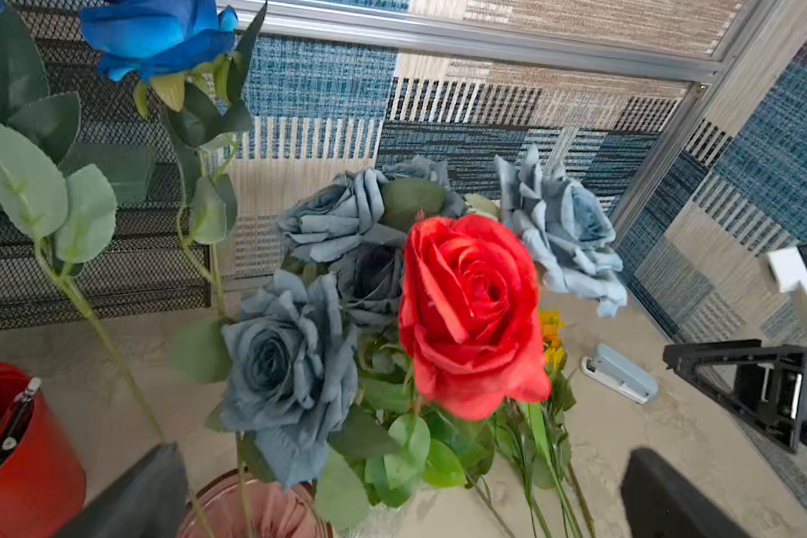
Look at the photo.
[request] How far in front of the end effector tip, along its axis, is the pink vase at (291, 531)? Reply in plain English.
[reply] About 11.1 cm.
[request] need to line up on the pink vase at (291, 531), how much each way
Reply in plain English.
[reply] Move 8.4 cm to the left and 21.6 cm down.
[request] Along the approach direction, how far is the red rose at (470, 334) past the fingertips? Reply in plain English.
[reply] 8.5 cm forward.
[request] L/R offset to the red rose at (470, 334) from the tips? Reply in plain English.
[reply] Close to 2.2 cm to the right.
